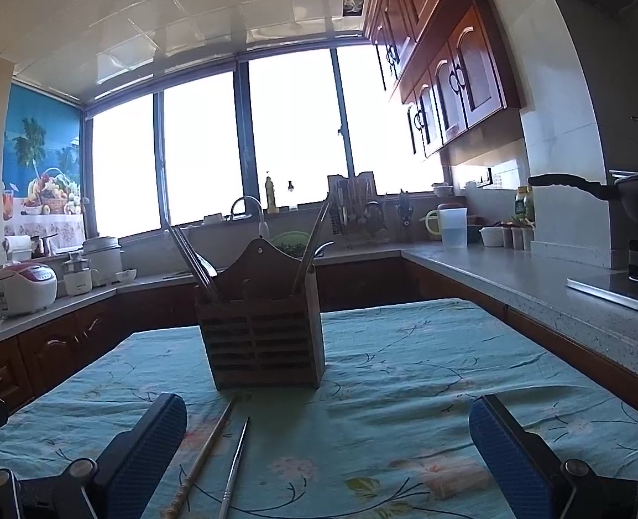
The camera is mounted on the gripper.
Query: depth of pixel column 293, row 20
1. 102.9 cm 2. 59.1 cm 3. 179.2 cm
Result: 3
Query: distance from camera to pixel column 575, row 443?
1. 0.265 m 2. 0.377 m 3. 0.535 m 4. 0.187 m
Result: 4
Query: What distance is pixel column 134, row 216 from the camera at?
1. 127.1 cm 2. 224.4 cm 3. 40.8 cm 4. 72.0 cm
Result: 2
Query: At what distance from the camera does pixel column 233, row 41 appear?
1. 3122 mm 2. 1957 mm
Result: 2
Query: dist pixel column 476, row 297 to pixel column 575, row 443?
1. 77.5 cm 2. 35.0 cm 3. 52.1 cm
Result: 3
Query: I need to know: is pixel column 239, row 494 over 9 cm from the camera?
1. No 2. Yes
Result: 2
